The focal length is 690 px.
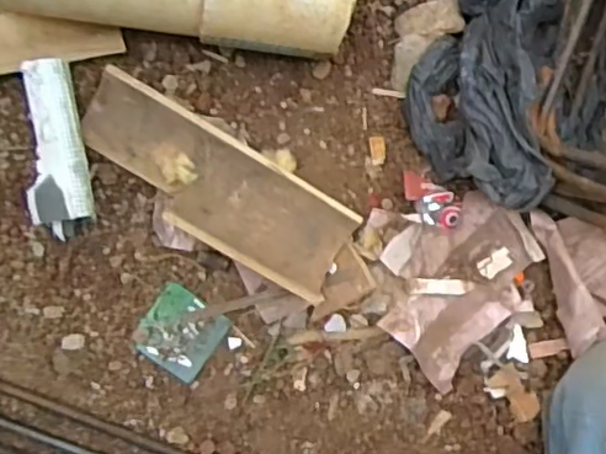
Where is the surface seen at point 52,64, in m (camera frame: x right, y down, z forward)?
(-0.152, -0.099, 0.428)

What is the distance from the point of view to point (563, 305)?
1.519 feet

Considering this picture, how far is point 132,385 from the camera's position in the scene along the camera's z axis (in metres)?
0.471

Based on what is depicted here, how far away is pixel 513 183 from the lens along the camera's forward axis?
0.427 meters

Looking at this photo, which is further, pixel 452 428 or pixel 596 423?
pixel 452 428

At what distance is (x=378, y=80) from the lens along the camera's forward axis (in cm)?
47.9

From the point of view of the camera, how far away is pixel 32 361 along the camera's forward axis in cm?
46.0

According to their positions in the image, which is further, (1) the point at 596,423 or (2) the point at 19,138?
(2) the point at 19,138

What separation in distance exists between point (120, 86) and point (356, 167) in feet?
0.547

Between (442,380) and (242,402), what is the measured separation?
13.8 cm

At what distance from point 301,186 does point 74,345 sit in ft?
0.597

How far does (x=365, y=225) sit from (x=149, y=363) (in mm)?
173

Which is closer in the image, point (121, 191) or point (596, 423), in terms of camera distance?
point (596, 423)

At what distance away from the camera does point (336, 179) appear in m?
0.487

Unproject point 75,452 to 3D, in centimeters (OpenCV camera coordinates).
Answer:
(-15.3, 15.3, 47.9)

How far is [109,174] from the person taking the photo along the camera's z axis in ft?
1.520

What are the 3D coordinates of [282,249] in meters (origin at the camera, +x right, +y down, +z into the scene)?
(-0.013, 0.015, 0.468)

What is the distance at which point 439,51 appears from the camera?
1.517 feet

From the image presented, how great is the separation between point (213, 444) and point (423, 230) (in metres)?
0.206

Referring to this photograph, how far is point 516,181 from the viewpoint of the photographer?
425mm

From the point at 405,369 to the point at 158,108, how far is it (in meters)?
0.239
